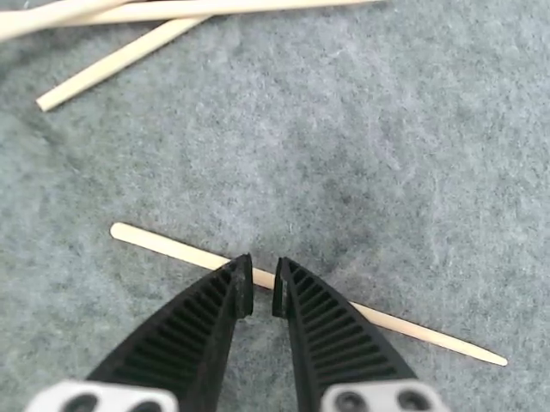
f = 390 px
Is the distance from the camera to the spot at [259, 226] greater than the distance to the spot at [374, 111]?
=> No
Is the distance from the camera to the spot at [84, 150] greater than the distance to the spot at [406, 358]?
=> No
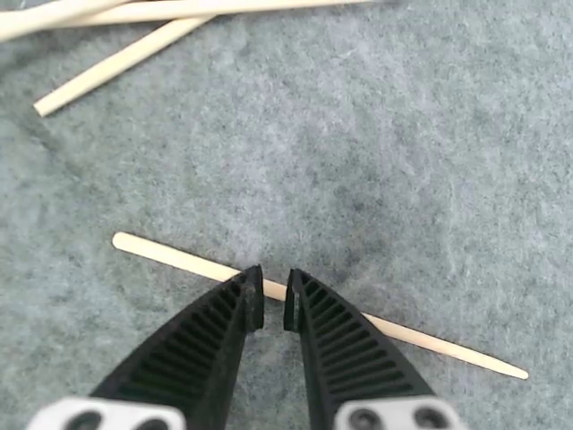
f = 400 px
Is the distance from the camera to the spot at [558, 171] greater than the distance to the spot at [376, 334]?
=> Yes
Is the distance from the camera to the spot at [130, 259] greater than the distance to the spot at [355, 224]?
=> No
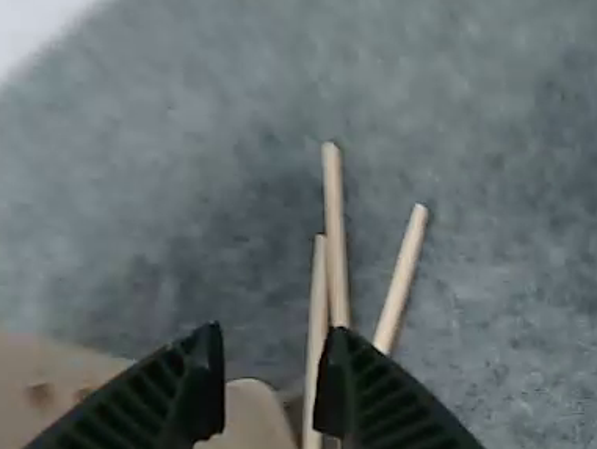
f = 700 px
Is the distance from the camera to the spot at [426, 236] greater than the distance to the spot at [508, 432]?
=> Yes
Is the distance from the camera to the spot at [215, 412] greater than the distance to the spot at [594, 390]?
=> No
